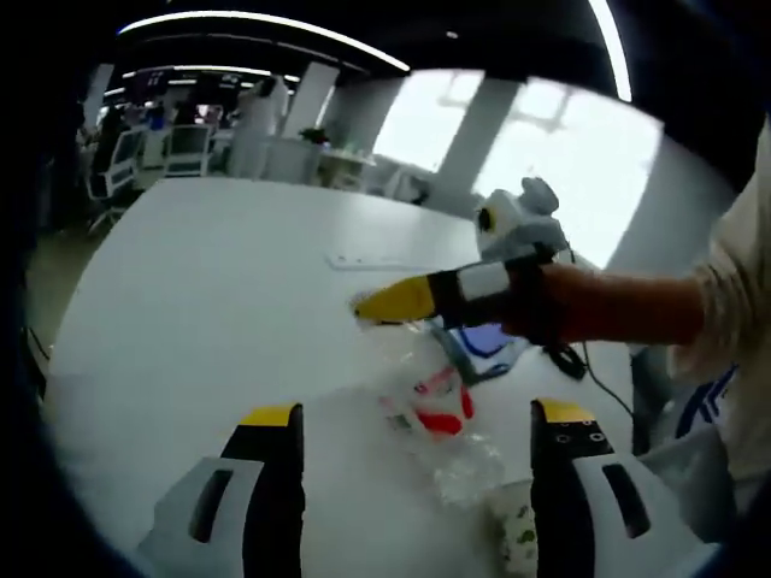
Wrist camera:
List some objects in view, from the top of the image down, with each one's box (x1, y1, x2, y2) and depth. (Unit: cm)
green potted plant: [299, 128, 330, 144], 267.3 cm
white office chair: [263, 138, 320, 184], 100.4 cm
white office chair: [383, 165, 431, 204], 292.1 cm

